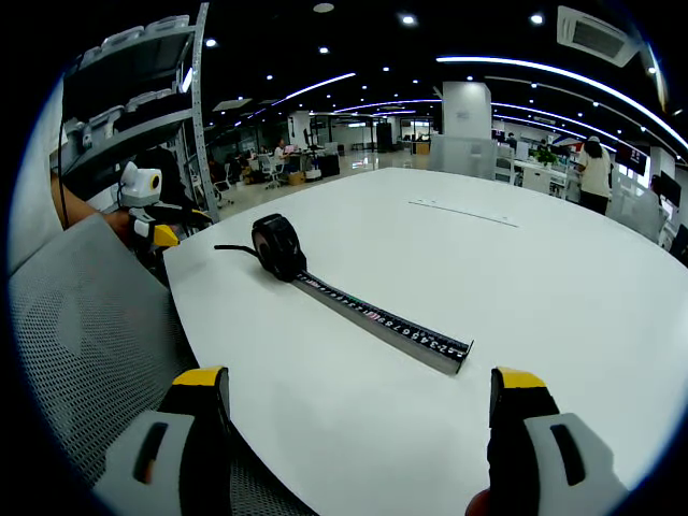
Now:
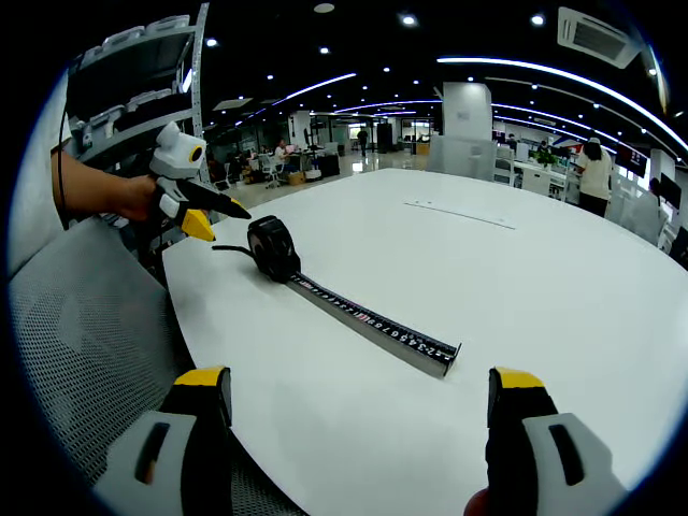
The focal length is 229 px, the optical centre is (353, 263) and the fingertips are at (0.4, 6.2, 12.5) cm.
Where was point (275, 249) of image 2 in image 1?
[281, 248]
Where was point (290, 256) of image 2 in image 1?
[296, 254]
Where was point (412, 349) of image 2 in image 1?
[424, 347]
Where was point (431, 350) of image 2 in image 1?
[443, 348]
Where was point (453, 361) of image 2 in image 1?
[465, 358]
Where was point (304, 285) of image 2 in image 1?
[311, 284]
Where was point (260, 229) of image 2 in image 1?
[265, 227]
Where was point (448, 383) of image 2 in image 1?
[459, 381]
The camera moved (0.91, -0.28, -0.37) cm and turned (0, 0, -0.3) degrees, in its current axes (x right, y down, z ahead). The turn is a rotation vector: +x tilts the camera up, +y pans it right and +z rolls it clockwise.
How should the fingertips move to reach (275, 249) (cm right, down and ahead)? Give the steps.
Match in image 1: (281, 248)
Lens distortion: small
Without the rotation = (281, 248) rotated by (0, 0, 0.3) degrees = (281, 248)
Disparity in x = 281 - 275 = 6 px, too small to triangulate
Depth by eye: about 29.6 cm
Right of the camera: about -10.5 cm
Down from the camera: about -1.8 cm
From the fingertips = (right, down, depth) - fingertips = (-10.5, -1.8, 29.6) - (0.4, 6.2, 12.5) = (-10.9, -8.0, 17.1) cm
Is that point where the fingertips would close? no
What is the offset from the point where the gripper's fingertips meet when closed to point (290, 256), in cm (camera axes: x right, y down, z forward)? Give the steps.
Match in image 1: (296, 254)
Lens distortion: small
Without the rotation = (296, 254) rotated by (0, 0, 0.3) degrees = (296, 254)
Disparity in x = 296 - 290 = 6 px, too small to triangulate
Depth by eye: about 30.8 cm
Right of the camera: about -8.7 cm
Down from the camera: about -0.9 cm
From the fingertips = (right, down, depth) - fingertips = (-8.7, -0.9, 30.8) - (0.4, 6.2, 12.5) = (-9.1, -7.1, 18.3) cm
Is that point where the fingertips would close? no
